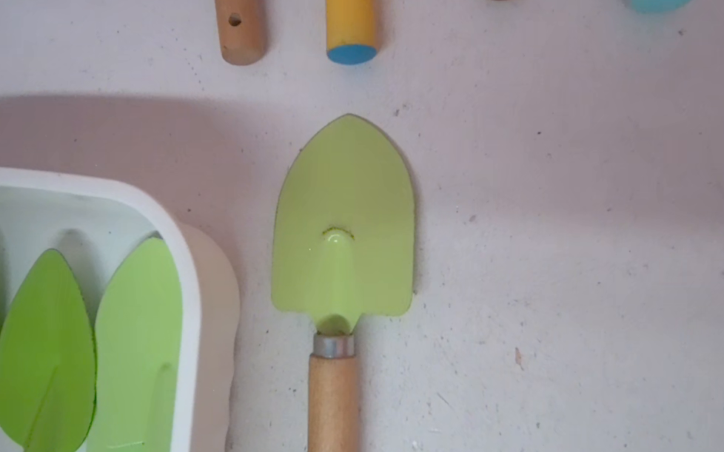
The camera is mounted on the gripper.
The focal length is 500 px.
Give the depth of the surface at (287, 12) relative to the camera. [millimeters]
271 mm.
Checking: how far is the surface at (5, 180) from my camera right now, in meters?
0.214 m.
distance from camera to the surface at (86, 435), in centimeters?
26.3 cm.
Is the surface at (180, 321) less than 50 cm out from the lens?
Yes.
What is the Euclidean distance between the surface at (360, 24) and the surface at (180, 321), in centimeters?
16.7 cm.
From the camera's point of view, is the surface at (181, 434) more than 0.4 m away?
No.
